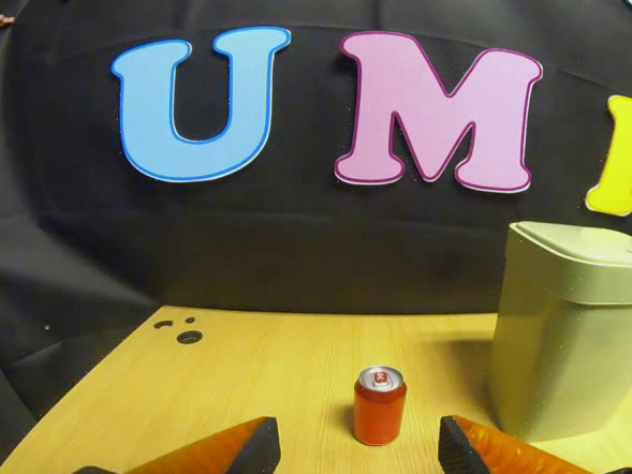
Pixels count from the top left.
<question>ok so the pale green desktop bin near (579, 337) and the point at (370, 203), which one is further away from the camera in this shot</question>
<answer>point at (370, 203)</answer>
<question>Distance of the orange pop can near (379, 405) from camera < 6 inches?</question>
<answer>No</answer>
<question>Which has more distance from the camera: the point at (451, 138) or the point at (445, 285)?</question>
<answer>point at (445, 285)</answer>
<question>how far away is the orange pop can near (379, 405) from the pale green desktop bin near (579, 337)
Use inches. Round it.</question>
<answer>9</answer>
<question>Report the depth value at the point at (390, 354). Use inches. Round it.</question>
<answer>22</answer>
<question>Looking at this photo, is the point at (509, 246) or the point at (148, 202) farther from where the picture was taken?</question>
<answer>point at (148, 202)</answer>
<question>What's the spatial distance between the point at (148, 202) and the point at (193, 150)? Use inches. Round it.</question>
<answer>6</answer>
